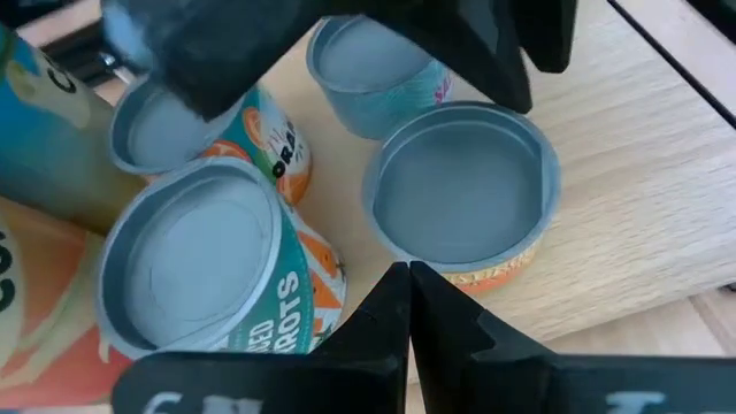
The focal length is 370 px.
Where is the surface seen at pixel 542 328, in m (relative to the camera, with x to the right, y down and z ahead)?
(0.059, 0.041, 0.129)

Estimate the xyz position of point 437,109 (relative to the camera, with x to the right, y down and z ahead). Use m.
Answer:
(0.024, -0.036, 0.132)

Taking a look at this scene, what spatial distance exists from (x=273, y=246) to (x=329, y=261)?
3.9cm

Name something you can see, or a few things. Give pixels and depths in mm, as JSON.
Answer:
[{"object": "tan-sided can", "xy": [461, 189], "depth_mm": 127}]

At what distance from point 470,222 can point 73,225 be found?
0.478 ft

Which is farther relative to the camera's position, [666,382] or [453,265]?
[453,265]

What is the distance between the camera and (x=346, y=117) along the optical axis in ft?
0.581

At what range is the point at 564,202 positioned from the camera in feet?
0.476

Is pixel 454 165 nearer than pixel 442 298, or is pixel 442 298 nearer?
pixel 442 298

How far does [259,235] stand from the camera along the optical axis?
0.115 m

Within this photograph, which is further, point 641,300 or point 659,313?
point 659,313

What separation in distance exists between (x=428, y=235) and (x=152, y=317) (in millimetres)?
89

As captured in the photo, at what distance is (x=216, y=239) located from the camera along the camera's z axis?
0.391 ft

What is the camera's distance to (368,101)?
15.9 cm

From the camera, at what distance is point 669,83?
0.154 meters

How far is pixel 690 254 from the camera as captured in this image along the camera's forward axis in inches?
4.96

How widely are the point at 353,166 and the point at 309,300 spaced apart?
77 millimetres

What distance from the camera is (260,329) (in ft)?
0.352
